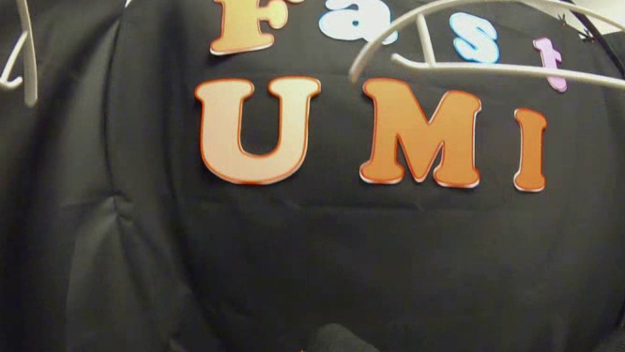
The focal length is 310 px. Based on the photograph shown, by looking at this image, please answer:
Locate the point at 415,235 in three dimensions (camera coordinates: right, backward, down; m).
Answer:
(0.278, -0.761, 0.176)

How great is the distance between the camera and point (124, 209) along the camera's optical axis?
714mm

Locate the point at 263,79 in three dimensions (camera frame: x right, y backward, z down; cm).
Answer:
(-13.2, -76.5, -29.8)

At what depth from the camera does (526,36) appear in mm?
794

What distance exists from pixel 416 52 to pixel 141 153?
2.805 feet

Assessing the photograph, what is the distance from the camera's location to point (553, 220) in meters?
0.738

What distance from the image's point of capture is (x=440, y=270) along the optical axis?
0.759m

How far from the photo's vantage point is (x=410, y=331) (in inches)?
29.71

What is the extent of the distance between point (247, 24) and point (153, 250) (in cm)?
78.7

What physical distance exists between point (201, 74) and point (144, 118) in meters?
0.218

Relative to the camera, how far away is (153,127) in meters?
0.775

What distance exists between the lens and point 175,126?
77.8cm

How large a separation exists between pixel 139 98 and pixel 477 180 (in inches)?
40.12

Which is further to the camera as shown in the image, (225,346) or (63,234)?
(225,346)

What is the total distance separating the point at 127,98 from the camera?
743mm

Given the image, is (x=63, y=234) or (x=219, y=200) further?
(x=219, y=200)

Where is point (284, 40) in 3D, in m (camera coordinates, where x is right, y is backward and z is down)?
(-0.079, -0.772, -0.438)

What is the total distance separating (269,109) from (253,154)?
14.0 centimetres

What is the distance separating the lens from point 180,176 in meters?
0.777

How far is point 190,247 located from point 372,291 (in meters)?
0.531
